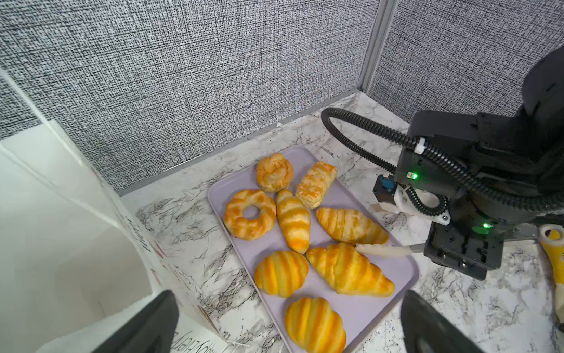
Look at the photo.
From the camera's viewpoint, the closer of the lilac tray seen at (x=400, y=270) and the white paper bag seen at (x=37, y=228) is the white paper bag.
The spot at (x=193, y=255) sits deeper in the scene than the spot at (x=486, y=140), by 0.245 m.
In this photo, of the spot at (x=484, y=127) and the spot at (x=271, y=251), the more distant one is the spot at (x=271, y=251).
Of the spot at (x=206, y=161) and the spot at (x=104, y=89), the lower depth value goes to the spot at (x=104, y=89).
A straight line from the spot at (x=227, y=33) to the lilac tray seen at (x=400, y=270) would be 0.552 m long.
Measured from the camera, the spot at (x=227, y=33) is 0.469 m away.
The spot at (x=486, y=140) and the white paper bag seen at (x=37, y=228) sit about 0.427 m from each other.
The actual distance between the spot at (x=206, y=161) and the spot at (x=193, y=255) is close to 0.220 m.
